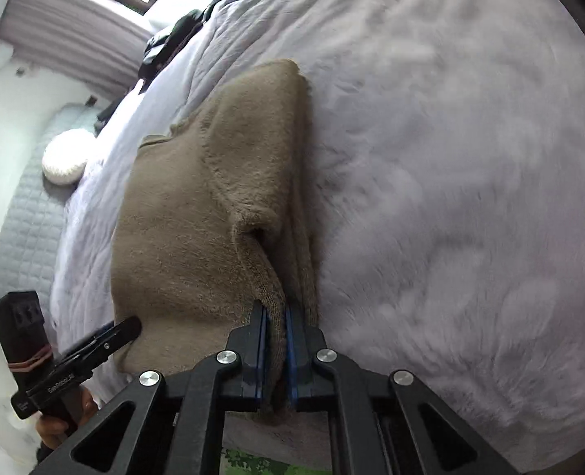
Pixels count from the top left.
Estimate the camera's range to point (278,192). Measure in millimeters.

124

is point (342,317) nearer to camera compared to point (408,123)

yep

depth of point (349,312)
Measure in millimeters.

101

camera to point (390,387) distance pls
Measure in millimeters.

65

Does point (89,202) fall at a range of less than 300 mm from the camera?

nope

How far is point (181,186) from where the picture was taken (millimeters)?

179

Work out how far point (408,123) is from point (181,186). Measure in millimeters.

165

